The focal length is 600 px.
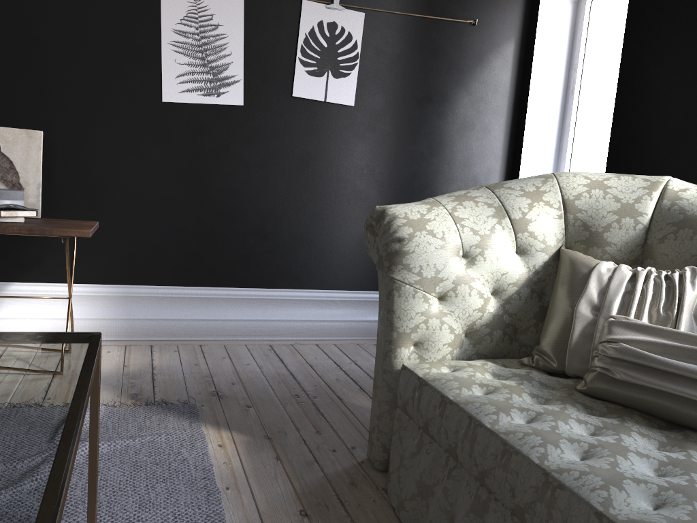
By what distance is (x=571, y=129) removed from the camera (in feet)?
13.7

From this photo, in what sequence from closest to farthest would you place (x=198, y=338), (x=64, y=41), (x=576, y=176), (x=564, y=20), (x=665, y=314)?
1. (x=665, y=314)
2. (x=576, y=176)
3. (x=64, y=41)
4. (x=198, y=338)
5. (x=564, y=20)

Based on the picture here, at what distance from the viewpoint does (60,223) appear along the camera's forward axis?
295cm

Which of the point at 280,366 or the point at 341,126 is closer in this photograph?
the point at 280,366

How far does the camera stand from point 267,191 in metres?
3.75

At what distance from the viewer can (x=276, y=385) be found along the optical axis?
118 inches

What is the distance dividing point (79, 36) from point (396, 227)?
90.4 inches

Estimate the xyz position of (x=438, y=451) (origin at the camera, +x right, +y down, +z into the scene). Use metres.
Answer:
(0.26, 0.52, 1.77)

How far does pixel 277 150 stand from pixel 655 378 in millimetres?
2694

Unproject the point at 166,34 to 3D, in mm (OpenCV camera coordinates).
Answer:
(-1033, -1356, 3423)

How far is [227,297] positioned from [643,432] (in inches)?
107

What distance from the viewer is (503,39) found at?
411 centimetres

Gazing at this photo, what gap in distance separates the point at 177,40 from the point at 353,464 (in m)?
2.58

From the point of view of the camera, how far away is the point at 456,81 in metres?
4.04

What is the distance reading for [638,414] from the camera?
162cm

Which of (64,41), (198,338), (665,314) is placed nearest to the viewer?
(665,314)

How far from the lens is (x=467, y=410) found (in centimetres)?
164

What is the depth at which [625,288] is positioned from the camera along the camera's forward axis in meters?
1.95

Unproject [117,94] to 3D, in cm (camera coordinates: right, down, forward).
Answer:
(-130, -100, 339)

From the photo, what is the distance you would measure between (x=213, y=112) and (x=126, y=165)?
59cm

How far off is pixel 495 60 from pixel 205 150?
2053 mm

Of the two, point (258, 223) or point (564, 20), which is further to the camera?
point (564, 20)

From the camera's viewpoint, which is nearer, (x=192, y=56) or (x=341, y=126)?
(x=192, y=56)
